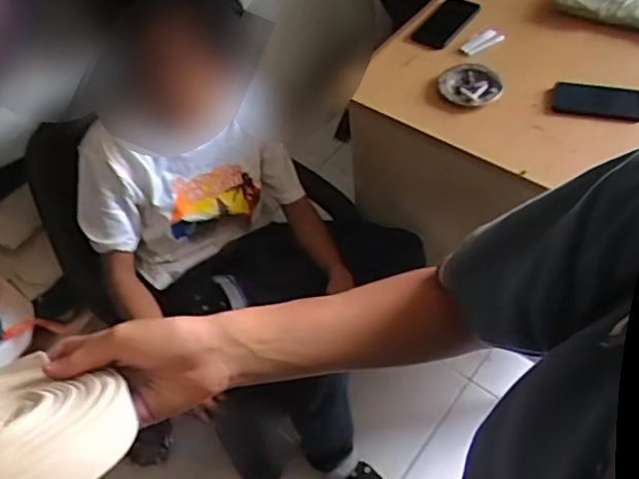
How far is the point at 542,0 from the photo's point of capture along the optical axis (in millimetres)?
1562

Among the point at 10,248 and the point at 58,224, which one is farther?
the point at 10,248

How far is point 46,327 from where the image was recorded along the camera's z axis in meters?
1.347

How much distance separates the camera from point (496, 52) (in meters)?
1.184

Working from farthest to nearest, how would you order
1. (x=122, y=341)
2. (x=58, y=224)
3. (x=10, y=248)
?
(x=10, y=248) > (x=58, y=224) > (x=122, y=341)

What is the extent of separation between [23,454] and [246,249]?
1.029 meters

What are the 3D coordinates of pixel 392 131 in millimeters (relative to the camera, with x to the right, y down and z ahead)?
(136, -202, 1125)

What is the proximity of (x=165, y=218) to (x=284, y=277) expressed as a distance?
0.885 feet

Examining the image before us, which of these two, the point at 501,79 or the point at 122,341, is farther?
the point at 501,79

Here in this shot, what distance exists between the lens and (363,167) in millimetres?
1272

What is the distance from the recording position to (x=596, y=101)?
1.072m

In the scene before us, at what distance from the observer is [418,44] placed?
4.118ft

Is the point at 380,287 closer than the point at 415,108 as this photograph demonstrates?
Yes

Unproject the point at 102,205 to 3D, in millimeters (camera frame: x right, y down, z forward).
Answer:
(-420, -67, 1172)

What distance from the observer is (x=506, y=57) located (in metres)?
1.174

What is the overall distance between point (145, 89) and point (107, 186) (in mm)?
223

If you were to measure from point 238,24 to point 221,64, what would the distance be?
0.125m

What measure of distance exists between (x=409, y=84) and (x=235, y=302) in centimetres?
54.2

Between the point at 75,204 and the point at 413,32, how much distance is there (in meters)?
0.771

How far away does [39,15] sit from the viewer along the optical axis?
1.054 meters

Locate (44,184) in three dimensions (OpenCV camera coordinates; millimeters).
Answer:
(-536, -107, 1183)

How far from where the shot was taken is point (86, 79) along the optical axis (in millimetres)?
1180

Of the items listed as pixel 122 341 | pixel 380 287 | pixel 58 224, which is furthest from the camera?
pixel 58 224
